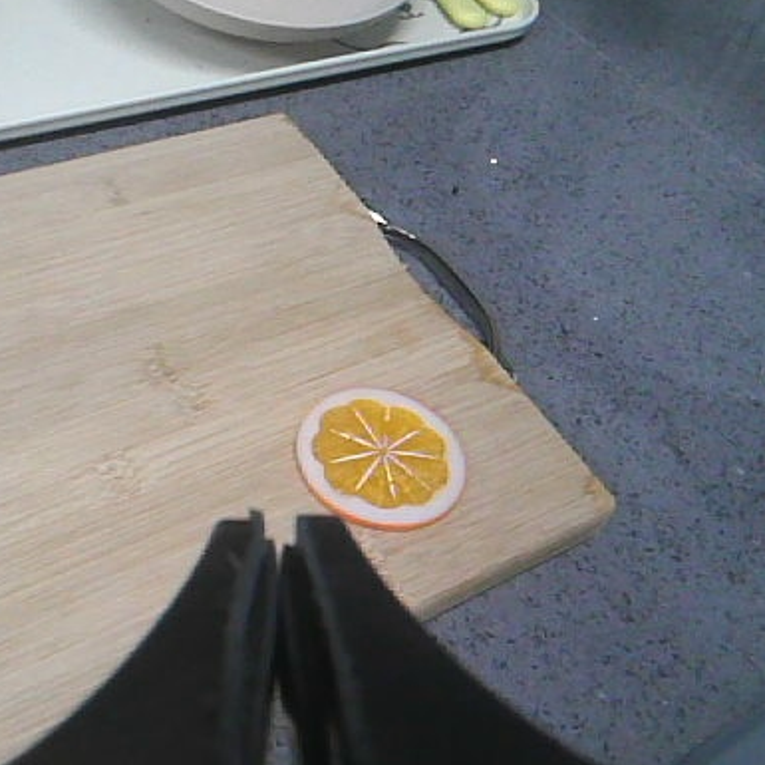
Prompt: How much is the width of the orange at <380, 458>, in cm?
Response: About 5.7 cm.

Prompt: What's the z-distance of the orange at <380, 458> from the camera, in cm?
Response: About 32.8 cm.

